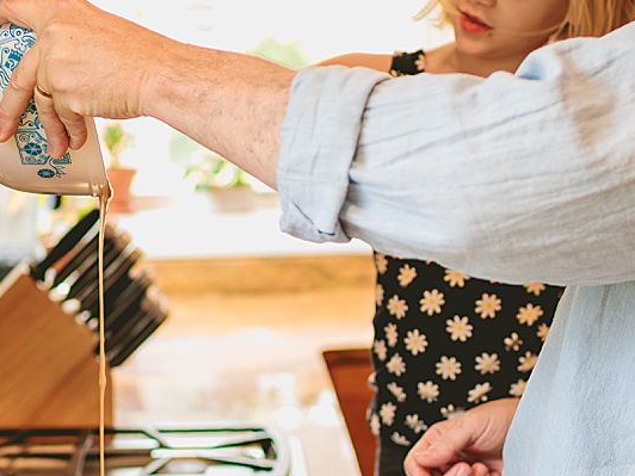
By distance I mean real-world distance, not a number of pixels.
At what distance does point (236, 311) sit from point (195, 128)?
1.98 metres

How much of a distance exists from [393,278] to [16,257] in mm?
840

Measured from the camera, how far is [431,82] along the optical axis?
0.73 metres

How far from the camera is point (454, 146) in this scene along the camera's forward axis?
2.31 ft

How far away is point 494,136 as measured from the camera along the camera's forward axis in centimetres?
70

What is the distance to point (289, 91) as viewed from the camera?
759 millimetres

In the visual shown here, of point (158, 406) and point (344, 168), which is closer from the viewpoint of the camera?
point (344, 168)

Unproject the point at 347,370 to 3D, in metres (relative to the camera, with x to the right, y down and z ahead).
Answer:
(0.05, 0.23, 2.30)

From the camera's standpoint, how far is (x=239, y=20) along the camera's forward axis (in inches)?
125

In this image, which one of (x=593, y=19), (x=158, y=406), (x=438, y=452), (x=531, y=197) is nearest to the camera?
(x=531, y=197)

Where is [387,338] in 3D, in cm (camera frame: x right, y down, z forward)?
(9, 12, 163)

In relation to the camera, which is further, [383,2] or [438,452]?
[383,2]

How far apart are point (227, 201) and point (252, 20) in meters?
0.45

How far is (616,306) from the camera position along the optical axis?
0.85m

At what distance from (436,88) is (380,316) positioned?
945mm

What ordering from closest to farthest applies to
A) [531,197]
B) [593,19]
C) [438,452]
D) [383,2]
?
1. [531,197]
2. [438,452]
3. [593,19]
4. [383,2]

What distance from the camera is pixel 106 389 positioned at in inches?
67.1

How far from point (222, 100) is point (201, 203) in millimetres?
2471

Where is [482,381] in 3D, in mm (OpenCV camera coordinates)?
(196, 170, 1574)

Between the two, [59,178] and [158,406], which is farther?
[158,406]

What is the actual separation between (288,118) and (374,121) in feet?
0.16

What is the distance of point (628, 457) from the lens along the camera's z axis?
2.71ft

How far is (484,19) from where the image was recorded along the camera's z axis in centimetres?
152
